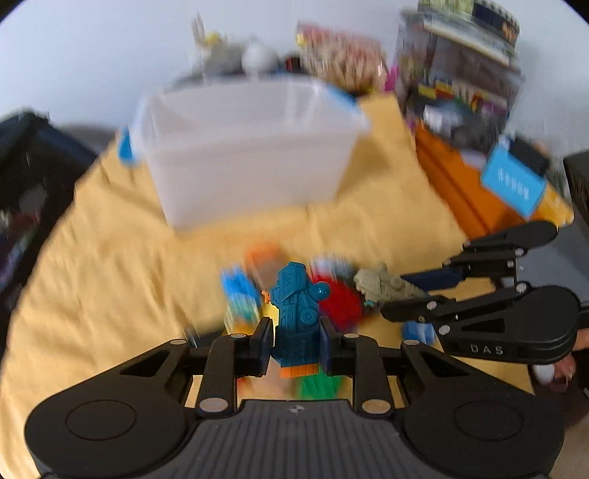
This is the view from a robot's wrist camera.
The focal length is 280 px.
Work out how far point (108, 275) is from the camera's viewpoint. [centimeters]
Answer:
25.7
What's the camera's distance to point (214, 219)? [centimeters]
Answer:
32.8
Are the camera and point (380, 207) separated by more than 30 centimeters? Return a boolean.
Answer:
true
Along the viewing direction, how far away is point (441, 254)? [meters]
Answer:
0.334
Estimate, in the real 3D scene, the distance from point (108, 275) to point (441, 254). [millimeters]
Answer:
413
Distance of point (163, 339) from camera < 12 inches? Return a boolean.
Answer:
true
